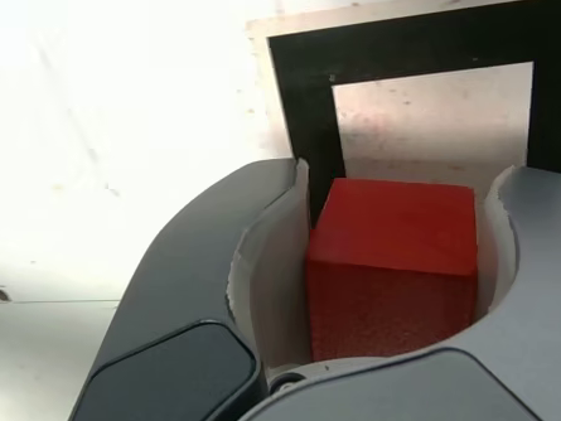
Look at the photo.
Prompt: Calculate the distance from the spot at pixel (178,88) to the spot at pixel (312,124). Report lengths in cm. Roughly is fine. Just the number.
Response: 5

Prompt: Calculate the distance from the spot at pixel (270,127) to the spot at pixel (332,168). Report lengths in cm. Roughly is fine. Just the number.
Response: 3

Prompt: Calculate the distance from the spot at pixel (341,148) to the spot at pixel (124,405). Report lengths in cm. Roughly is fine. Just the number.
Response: 12

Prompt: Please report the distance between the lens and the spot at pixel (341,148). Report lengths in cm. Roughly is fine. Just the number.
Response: 17

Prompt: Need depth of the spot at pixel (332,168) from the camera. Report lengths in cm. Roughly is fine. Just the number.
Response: 18

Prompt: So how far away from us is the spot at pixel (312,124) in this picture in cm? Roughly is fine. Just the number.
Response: 17

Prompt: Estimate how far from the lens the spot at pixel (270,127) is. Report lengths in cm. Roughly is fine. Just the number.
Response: 17

